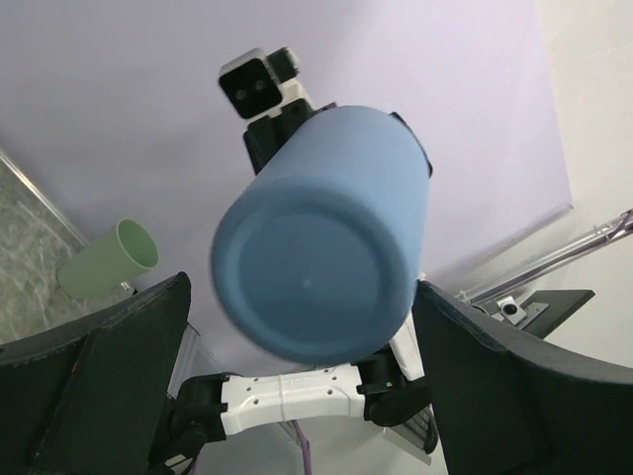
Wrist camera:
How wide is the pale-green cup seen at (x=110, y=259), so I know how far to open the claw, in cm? Probably around 7.3 cm.
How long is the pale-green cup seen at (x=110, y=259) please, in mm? close to 148 mm
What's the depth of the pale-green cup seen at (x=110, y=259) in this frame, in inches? 21.5 in, roughly.
